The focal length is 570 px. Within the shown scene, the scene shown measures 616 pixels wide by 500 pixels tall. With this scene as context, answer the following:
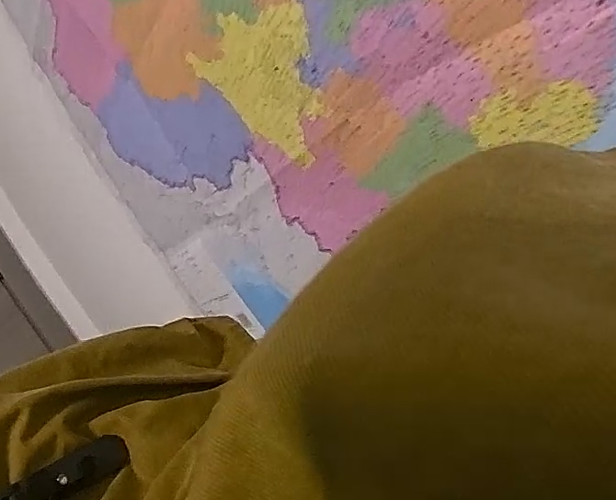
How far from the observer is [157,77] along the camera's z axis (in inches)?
18.83

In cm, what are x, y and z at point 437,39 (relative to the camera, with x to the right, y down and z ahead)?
(6.6, -11.2, 27.9)

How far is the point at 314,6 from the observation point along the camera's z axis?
319mm

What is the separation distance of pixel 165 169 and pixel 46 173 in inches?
17.13

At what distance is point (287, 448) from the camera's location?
0.218ft

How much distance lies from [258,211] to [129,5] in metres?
0.22

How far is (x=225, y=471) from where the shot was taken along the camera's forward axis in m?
0.07

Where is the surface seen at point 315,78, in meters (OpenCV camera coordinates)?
(0.004, -0.110, 0.355)

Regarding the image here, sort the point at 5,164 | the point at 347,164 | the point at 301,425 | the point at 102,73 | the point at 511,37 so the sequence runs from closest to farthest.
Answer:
the point at 301,425, the point at 511,37, the point at 347,164, the point at 102,73, the point at 5,164

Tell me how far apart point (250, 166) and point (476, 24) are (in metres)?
0.25

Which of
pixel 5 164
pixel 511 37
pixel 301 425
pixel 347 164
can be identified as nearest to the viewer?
pixel 301 425

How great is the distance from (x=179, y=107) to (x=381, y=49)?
0.762ft

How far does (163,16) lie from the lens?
1.381ft

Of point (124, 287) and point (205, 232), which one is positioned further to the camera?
point (124, 287)

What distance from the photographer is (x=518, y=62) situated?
0.26 m

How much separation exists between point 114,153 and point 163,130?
5.44 inches

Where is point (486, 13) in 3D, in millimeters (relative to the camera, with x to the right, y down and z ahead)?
(84, -117, 250)

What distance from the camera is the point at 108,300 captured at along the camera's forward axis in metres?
1.04

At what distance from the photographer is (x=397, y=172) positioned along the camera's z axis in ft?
1.17

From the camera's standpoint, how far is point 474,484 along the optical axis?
0.06 meters

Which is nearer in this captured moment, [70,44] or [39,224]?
[70,44]

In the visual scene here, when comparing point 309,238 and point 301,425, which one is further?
point 309,238
